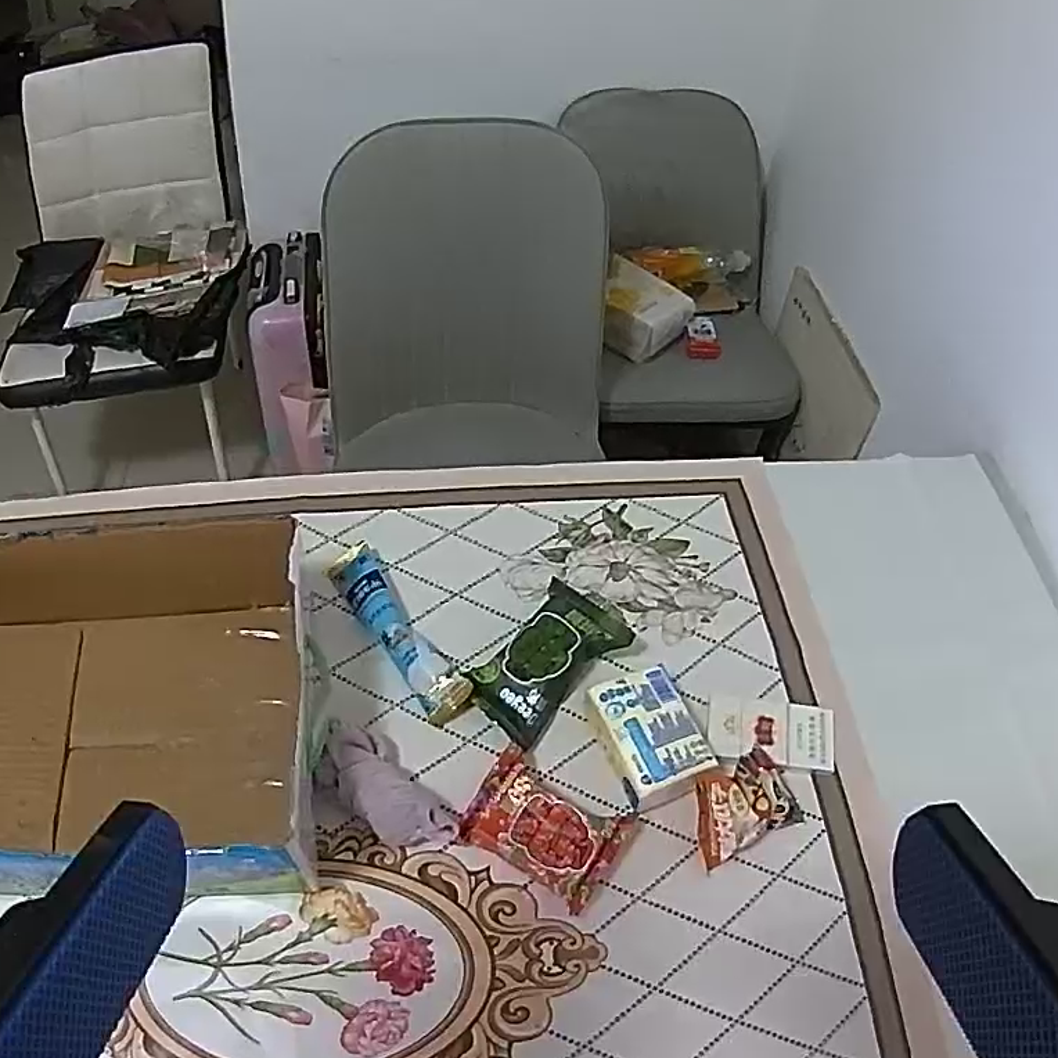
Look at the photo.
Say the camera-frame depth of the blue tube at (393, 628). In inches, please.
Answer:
26.2 in.
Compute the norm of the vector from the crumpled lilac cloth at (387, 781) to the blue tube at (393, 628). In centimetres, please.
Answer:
13.8 cm.
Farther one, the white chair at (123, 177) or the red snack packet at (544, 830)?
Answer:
The white chair.
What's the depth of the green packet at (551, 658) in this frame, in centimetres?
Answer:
65.0 cm.
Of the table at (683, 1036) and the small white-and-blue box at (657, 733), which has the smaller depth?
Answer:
The table.
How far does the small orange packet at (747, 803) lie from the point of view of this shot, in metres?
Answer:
0.573 m.
